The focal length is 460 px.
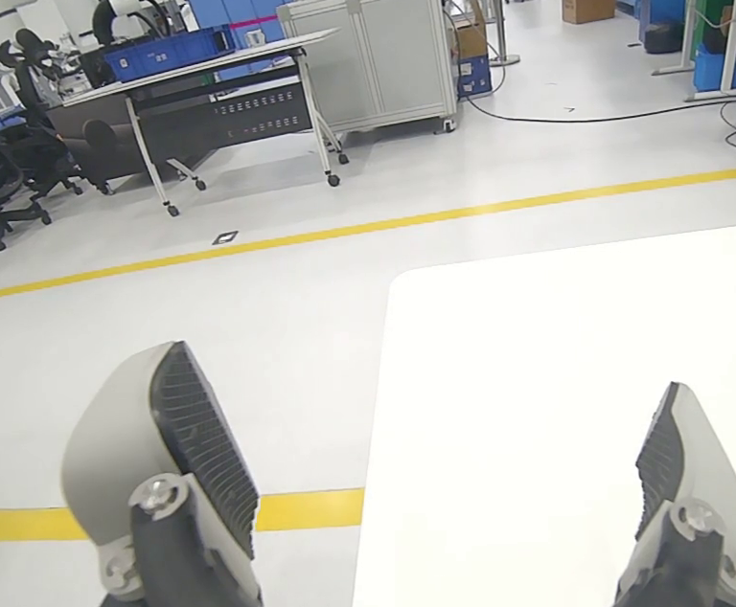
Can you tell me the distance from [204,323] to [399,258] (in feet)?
2.770

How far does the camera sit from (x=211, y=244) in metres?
2.585

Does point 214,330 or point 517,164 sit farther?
point 517,164

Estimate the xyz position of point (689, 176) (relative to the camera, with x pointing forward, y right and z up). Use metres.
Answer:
(1.946, 1.451, 0.592)

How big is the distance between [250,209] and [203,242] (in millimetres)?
350

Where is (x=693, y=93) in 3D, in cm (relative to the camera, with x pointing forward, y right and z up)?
(268.1, 200.2, 132.7)

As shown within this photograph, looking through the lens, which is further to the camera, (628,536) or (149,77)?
(149,77)

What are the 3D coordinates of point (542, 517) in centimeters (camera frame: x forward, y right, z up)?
(26.8, 11.1, -13.7)

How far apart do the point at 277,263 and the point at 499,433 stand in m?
1.974

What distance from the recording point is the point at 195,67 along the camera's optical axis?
8.157ft

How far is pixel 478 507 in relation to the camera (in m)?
0.286

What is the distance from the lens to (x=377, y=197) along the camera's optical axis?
251.7cm

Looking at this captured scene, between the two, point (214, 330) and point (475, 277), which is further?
point (214, 330)

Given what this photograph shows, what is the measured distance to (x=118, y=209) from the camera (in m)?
3.411

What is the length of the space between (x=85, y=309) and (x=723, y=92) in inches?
145.16

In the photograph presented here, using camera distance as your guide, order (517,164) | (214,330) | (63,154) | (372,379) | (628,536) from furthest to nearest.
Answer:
(63,154) → (517,164) → (214,330) → (372,379) → (628,536)

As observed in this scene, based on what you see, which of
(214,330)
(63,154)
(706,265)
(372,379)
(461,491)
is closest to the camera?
(461,491)

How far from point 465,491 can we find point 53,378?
7.014ft

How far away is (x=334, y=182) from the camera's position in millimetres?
2757

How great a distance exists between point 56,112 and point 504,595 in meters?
4.012

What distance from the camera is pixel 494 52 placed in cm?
415.0

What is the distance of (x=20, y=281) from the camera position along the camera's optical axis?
289.4cm

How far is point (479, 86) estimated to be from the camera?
3.537m
